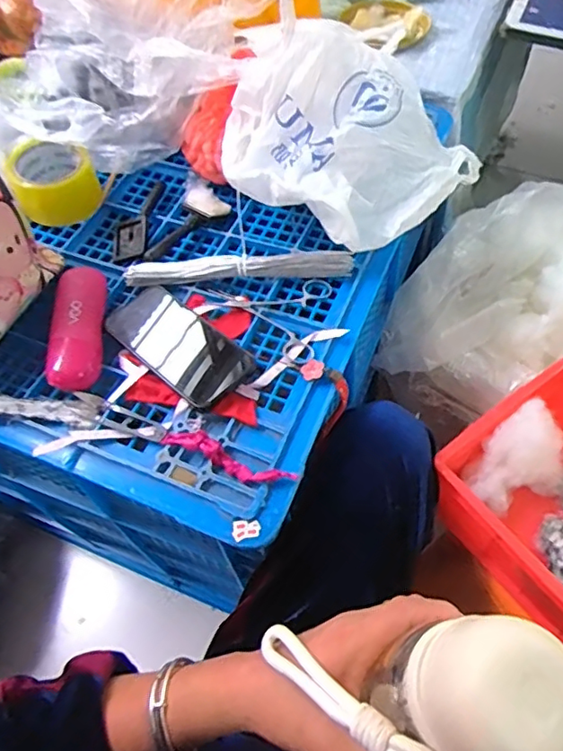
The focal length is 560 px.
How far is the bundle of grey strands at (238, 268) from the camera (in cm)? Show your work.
Edges: (122, 274), (354, 262)
True span ≈ 26.6 cm
Span in pixels = sqrt((354 - 122)^2 + (274 - 262)^2) = 232 px
Depth = focal length * true span / span in pixels = 560 * 26.6 / 232 = 64.2 cm
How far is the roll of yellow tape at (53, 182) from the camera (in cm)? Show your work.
Edges: (6, 184), (101, 184)
True span ≈ 12.0 cm
Span in pixels = 101 - 6 = 95 px
Depth = focal length * true span / span in pixels = 560 * 12.0 / 95 = 70.7 cm
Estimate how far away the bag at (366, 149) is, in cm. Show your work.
Edges: (247, 62), (473, 183)
True span ≈ 29.3 cm
Span in pixels = sqrt((473 - 247)^2 + (183 - 62)^2) = 256 px
Depth = focal length * true span / span in pixels = 560 * 29.3 / 256 = 64.1 cm
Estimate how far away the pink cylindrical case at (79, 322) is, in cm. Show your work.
Edges: (83, 266), (70, 392)
True span ≈ 13.4 cm
Span in pixels = sqrt((83 - 70)^2 + (392 - 266)^2) = 127 px
Depth = focal length * true span / span in pixels = 560 * 13.4 / 127 = 59.1 cm
